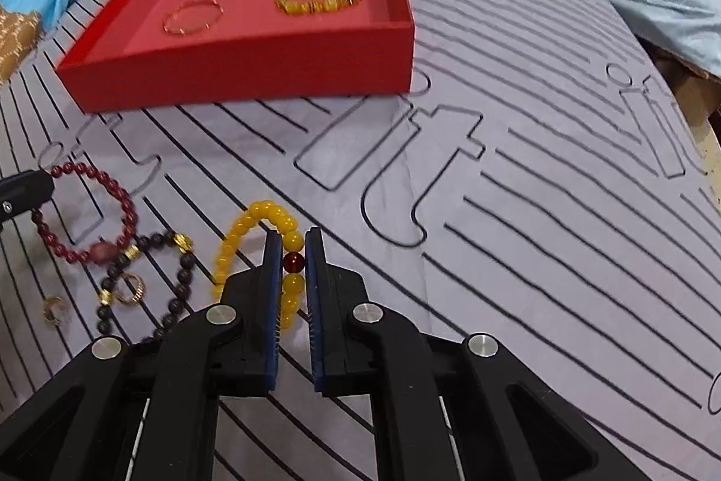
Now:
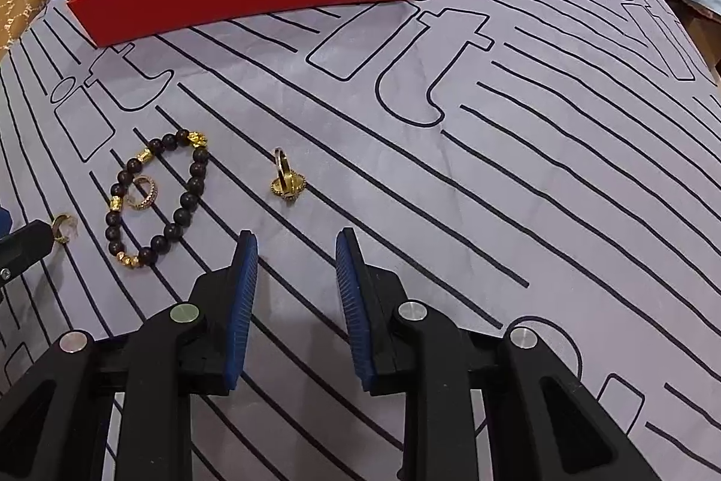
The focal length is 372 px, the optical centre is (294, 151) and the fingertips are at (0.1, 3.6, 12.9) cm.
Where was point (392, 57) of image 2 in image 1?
[381, 165]
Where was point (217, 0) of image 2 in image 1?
[205, 84]
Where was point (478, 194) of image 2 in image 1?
[451, 319]
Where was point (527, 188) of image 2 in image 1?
[501, 312]
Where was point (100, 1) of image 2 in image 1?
[82, 73]
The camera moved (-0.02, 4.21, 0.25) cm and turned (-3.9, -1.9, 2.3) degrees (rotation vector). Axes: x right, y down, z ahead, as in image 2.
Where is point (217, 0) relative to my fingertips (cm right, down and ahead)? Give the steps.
In image 1: (205, 84)
Lens distortion: too large to triangulate
Estimated depth ≈ 21.9 cm
Right of the camera ≈ -4.9 cm
Down from the camera ≈ -9.6 cm
From the fingertips = (right, down, depth) − fingertips = (-4.9, -9.6, 21.9) − (0.1, 3.6, 12.9) = (-5.0, -13.2, 9.0) cm
Between the fingers? no
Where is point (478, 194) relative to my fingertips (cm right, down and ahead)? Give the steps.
In image 1: (451, 319)
Lens distortion: too large to triangulate
Estimated depth ≈ 13.7 cm
Right of the camera ≈ 7.4 cm
Down from the camera ≈ 1.7 cm
From the fingertips = (right, down, depth) − fingertips = (7.4, 1.7, 13.7) − (0.1, 3.6, 12.9) = (7.3, -1.9, 0.8) cm
Between the fingers? no
